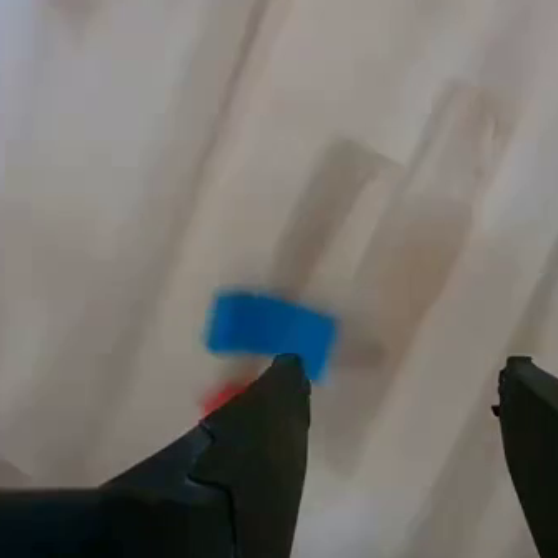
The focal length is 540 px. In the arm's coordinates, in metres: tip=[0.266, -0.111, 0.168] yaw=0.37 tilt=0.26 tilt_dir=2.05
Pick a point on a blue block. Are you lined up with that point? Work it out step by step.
Blue block: at (274, 330)
Spot straight below the gripper: (385, 289)
Offset right in the picture ≈ -0.057 m
Offset up in the picture ≈ -0.019 m
Picture right, in the arm's axes = (cos(yaw), sin(yaw)) = (cos(0.37), sin(0.37)) = (0.932, 0.362)
Picture up, in the arm's axes = (-sin(yaw), cos(yaw)) = (-0.362, 0.932)
Move = offset right · picture right + offset up · picture up = -0.057 · (0.932, 0.362) + (-0.019) · (-0.362, 0.932) = (-0.046, -0.038) m
Target = tip + move = (0.266, -0.111) + (-0.046, -0.038) = (0.220, -0.149) m
Length of the move = √((-0.046)² + (-0.038)²) = 0.060 m
Lined up (within 0.02 m)? 0.060 ≥ 0.02, so no
